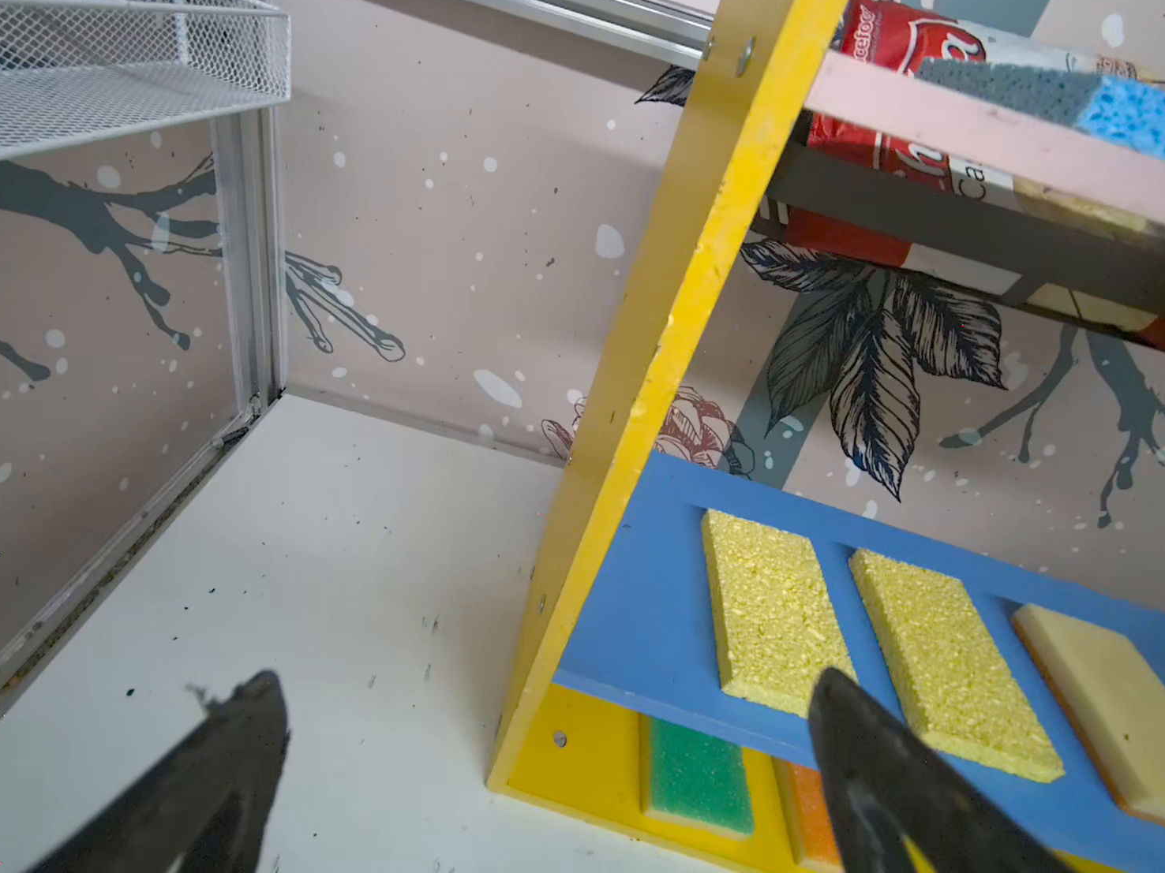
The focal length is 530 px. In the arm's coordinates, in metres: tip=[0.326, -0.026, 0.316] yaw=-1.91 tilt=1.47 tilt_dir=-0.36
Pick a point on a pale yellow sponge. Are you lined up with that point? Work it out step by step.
Pale yellow sponge: at (966, 706)
Spot straight below the gripper: below the picture
Gap right in the picture ~ 0.282 m
Gap up in the picture ~ 0.107 m
Picture right, in the arm's axes = (cos(yaw), sin(yaw)) = (cos(-1.91), sin(-1.91)) = (-0.333, -0.943)
Picture up, in the arm's axes = (-sin(yaw), cos(yaw)) = (0.943, -0.333)
Move = gap right * picture right + gap up * picture up = 0.282 * (-0.333, -0.943) + 0.107 * (0.943, -0.333) = (0.007, -0.302) m
Goal = tip + move = (0.326, -0.026) + (0.007, -0.302) = (0.333, -0.328) m
Length of the move = sqrt(0.007**2 + (-0.302)**2) = 0.302 m
Lined up (within 0.02 m)? 0.302 >= 0.02, so no
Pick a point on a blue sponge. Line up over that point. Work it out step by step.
Blue sponge: at (1155, 121)
Spot straight below the gripper: below the picture
Gap right in the picture ~ 0.145 m
Gap up in the picture ~ 0.103 m
Picture right, in the arm's axes = (cos(yaw), sin(yaw)) = (cos(-1.91), sin(-1.91)) = (-0.333, -0.943)
Picture up, in the arm's axes = (-sin(yaw), cos(yaw)) = (0.943, -0.333)
Move = gap right * picture right + gap up * picture up = 0.145 * (-0.333, -0.943) + 0.103 * (0.943, -0.333) = (0.049, -0.171) m
Goal = tip + move = (0.326, -0.026) + (0.049, -0.171) = (0.375, -0.197) m
Length of the move = sqrt(0.049**2 + (-0.171)**2) = 0.178 m
Lined up before the move (within 0.02 m)? 0.178 >= 0.02, so no
